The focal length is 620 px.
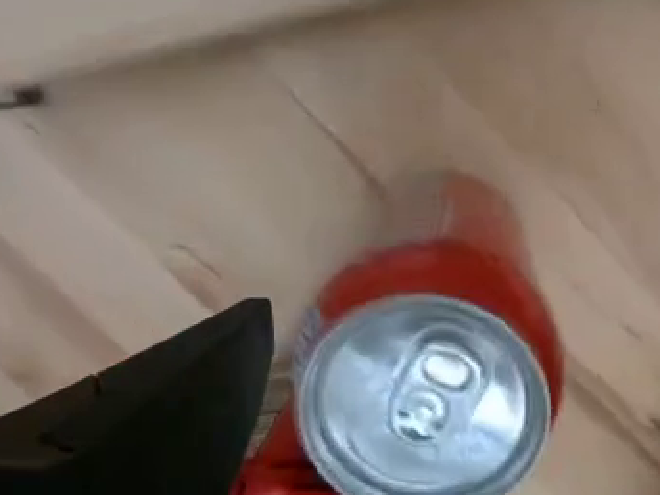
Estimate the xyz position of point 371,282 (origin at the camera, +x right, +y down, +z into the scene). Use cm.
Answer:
(0.9, 0.7, 13.4)

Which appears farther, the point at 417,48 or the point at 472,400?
the point at 417,48

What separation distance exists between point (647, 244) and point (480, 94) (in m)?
0.088

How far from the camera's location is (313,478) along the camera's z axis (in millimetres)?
155

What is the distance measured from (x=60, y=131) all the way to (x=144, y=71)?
44 mm

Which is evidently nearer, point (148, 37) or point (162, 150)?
point (148, 37)

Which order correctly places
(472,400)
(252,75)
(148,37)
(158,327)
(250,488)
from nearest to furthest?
(472,400) < (250,488) < (148,37) < (252,75) < (158,327)

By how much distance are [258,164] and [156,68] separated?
53 millimetres

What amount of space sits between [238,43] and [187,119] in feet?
0.120

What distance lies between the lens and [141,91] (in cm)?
25.4

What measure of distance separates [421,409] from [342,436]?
18 millimetres

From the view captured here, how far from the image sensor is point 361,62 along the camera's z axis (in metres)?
0.231

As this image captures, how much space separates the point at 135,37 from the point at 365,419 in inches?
5.68

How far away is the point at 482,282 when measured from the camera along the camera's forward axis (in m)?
0.130

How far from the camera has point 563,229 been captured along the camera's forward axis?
232 millimetres

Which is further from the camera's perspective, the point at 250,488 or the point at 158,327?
the point at 158,327

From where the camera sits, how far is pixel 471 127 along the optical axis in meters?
0.229

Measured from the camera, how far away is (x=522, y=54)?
8.56 inches

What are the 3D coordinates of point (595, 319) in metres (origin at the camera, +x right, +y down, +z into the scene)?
(0.107, 0.029, 0.239)

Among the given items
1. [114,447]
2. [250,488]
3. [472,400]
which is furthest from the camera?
[250,488]

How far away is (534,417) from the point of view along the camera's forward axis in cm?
12.6

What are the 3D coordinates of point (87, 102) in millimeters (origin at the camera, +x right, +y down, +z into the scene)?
(-93, -57, 260)

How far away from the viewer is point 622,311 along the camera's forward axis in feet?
0.772
